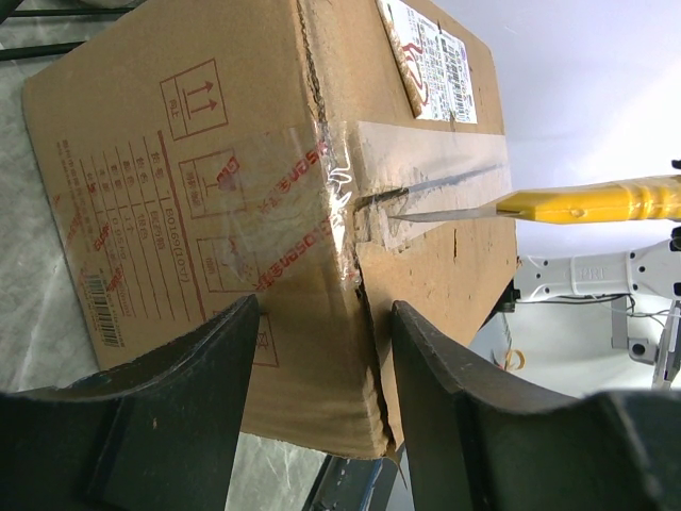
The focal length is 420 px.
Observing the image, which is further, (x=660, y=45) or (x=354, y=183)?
(x=660, y=45)

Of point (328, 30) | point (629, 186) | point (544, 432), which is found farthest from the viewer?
point (328, 30)

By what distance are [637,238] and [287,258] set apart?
902 mm

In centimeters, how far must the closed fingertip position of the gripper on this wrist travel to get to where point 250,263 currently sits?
3.1

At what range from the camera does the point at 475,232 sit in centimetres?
26.7

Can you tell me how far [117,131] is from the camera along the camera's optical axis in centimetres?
17.4

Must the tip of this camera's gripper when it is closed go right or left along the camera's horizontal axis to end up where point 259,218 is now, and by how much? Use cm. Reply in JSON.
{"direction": "left", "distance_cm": 2.2}

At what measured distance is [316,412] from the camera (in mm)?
152

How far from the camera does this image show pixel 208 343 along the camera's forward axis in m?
0.098

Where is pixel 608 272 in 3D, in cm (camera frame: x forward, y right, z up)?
(49.5, 32.3, -1.7)

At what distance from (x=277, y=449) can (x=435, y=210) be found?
0.272m

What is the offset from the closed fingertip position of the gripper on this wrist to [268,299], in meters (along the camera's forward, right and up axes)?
(0.001, -0.019, 0.003)

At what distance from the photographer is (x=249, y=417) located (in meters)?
0.173

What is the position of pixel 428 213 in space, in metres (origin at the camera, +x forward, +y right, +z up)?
(0.196, 0.042, 0.021)

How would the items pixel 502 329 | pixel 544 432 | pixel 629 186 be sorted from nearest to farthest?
1. pixel 544 432
2. pixel 629 186
3. pixel 502 329

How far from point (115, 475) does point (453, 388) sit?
0.181 ft

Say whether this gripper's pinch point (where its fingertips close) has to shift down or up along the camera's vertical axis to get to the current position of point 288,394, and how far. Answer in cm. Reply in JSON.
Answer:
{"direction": "down", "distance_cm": 3.4}

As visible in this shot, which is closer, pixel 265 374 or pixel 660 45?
pixel 265 374

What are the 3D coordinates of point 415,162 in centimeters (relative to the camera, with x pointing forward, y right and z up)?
(18.7, 3.4, 4.3)

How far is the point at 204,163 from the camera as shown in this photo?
15.2 centimetres

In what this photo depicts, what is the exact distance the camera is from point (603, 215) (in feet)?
0.331

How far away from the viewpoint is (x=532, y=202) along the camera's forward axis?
0.102 metres

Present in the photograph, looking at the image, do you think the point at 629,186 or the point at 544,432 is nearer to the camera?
the point at 544,432

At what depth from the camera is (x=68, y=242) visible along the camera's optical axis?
8.62 inches

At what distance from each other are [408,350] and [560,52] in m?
0.729

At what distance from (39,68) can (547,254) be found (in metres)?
0.935

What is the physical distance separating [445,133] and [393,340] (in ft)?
0.447
